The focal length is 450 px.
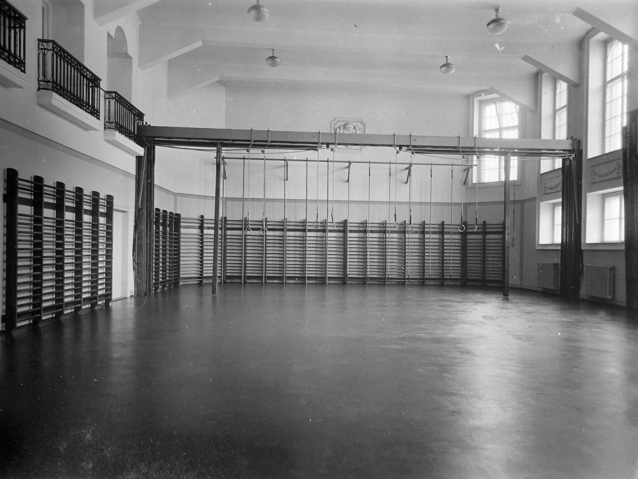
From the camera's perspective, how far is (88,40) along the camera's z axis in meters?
6.94

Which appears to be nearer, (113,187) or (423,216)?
(113,187)

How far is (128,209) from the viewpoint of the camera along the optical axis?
8672mm

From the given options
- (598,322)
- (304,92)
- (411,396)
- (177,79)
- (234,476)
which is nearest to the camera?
(234,476)

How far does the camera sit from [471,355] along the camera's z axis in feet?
13.9

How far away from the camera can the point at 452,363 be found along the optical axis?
12.9 ft

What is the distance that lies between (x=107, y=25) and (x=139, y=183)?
2.86m

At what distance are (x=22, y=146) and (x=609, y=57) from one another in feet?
33.2

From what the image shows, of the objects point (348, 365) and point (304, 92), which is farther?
point (304, 92)

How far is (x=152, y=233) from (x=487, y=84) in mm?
8838

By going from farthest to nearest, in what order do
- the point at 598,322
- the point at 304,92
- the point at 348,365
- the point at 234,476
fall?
the point at 304,92, the point at 598,322, the point at 348,365, the point at 234,476

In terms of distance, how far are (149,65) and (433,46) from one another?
19.5 feet

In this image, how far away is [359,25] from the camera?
9016 millimetres

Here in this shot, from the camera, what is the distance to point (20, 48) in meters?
5.13

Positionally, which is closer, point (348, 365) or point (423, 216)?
point (348, 365)

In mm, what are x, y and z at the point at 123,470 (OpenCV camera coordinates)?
(-847, 1002, 1954)

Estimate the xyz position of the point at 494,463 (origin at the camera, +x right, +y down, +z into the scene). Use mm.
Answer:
(814, 1038, 2092)

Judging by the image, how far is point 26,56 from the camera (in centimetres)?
533

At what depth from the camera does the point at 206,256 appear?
40.7 feet

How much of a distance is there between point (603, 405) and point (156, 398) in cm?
287

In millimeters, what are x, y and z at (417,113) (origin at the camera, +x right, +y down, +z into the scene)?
(2865, -3640, 13078)

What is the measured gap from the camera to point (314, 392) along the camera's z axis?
10.00ft

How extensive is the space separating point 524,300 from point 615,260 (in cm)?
174
